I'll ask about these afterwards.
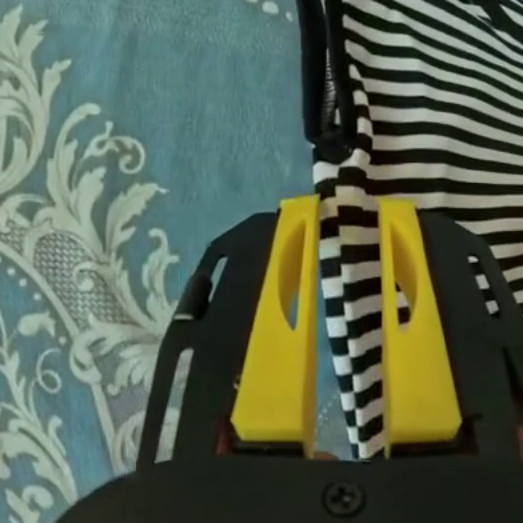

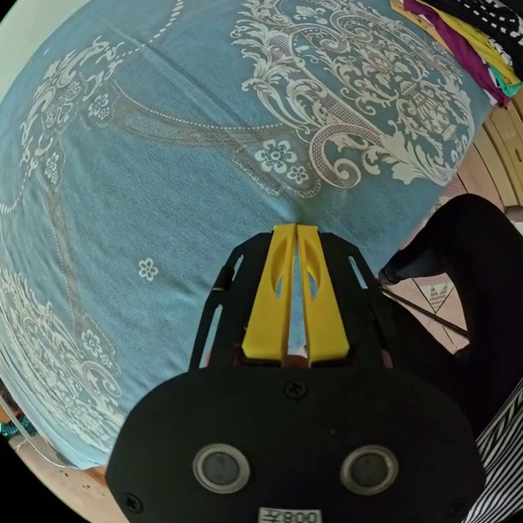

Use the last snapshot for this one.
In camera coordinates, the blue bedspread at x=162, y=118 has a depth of 16.4cm.
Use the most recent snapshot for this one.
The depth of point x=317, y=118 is 16.0cm.
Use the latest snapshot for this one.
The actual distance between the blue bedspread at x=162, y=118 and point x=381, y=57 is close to 27.7cm.
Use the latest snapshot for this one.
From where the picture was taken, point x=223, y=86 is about 15.9cm away.
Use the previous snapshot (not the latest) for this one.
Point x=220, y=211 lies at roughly 17.4cm from the camera.
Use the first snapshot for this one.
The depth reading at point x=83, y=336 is 15.2cm.
